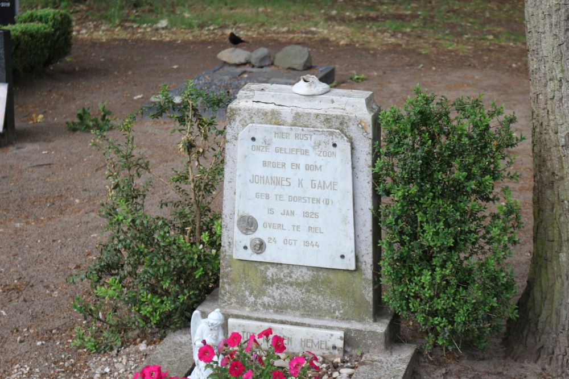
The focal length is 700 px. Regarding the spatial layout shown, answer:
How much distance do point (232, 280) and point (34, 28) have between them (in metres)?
8.05

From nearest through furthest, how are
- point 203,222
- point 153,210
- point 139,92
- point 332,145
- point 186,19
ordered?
point 332,145 < point 203,222 < point 153,210 < point 139,92 < point 186,19

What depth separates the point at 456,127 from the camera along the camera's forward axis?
3.30m

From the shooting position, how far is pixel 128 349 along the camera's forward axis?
12.7 feet

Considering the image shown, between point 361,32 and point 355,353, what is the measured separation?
10.7 m

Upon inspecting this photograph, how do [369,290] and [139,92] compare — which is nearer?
[369,290]

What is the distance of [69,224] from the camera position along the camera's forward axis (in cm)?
583

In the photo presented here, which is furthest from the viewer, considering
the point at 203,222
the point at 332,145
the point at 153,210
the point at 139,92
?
the point at 139,92

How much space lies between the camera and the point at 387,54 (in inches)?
473

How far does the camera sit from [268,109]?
3.46 metres

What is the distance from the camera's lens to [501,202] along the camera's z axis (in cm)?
619

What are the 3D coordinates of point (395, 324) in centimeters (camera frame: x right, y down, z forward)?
(59, 73, 378)

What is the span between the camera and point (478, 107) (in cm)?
343

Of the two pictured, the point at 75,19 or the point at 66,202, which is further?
the point at 75,19

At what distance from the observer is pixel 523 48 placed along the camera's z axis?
12.5 meters

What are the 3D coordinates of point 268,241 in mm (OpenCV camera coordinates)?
(-80, 267, 3592)

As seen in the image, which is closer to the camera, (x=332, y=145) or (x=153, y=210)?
(x=332, y=145)

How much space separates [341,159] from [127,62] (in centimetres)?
943

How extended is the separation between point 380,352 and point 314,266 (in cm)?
54

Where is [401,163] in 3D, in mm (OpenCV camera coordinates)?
(552, -121, 3326)

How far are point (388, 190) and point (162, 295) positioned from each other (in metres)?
1.41

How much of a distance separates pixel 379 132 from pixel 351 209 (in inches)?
17.0

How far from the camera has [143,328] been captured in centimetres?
393
